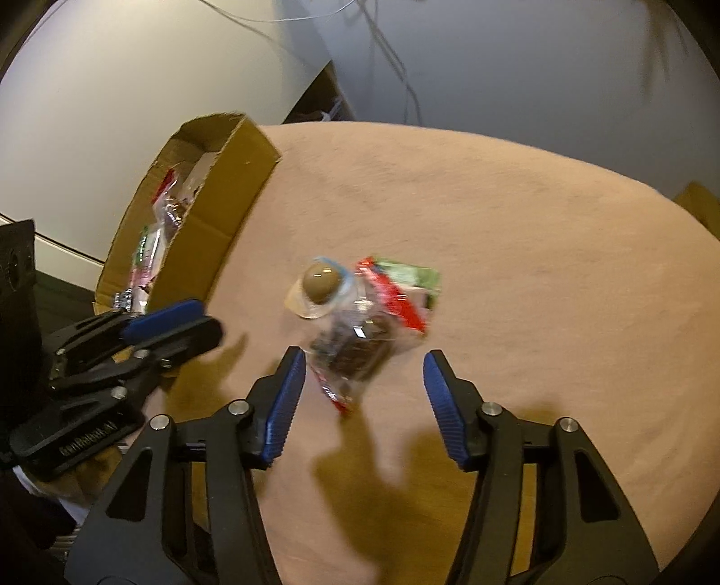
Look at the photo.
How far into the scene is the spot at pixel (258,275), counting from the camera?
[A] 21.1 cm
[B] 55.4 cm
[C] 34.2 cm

A

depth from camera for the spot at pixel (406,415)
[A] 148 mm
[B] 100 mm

A

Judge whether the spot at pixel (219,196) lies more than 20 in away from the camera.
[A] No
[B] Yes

A

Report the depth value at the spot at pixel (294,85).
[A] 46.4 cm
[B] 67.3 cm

A

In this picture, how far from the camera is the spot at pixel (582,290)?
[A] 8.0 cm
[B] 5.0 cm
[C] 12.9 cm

C

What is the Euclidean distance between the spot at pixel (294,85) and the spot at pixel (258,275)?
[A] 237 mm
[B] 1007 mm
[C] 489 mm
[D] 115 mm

C

